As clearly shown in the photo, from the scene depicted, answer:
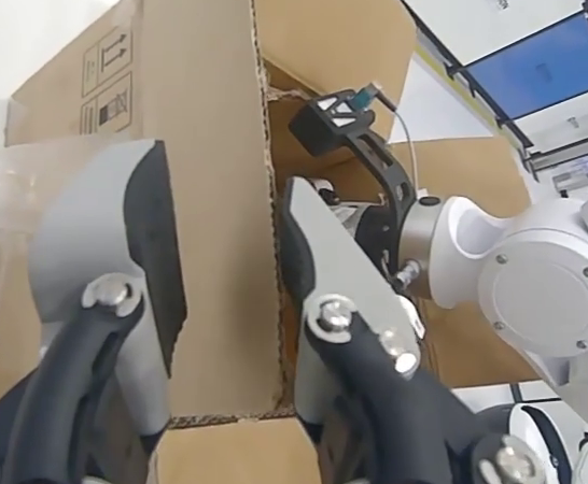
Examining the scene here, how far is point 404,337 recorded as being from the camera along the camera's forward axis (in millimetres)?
89

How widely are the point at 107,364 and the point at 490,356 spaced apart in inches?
15.34

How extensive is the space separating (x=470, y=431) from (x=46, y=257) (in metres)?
0.077

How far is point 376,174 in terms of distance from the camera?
378 millimetres

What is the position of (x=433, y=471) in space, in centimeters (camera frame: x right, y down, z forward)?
(1.8, 3.0, 7.2)

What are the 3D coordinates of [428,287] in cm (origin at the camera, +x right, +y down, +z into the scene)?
(9.3, 3.1, 37.8)

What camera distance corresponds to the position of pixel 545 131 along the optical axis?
5.495 metres

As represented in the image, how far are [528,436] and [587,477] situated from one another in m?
0.250

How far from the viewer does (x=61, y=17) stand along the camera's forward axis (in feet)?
1.375

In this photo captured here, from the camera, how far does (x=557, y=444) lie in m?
2.289

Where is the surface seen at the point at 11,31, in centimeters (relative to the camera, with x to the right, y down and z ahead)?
(-22.7, -16.9, 37.3)

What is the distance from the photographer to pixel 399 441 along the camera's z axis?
0.075 metres

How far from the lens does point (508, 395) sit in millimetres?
3079

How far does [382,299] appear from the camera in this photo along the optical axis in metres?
0.096

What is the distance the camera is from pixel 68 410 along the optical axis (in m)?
0.072
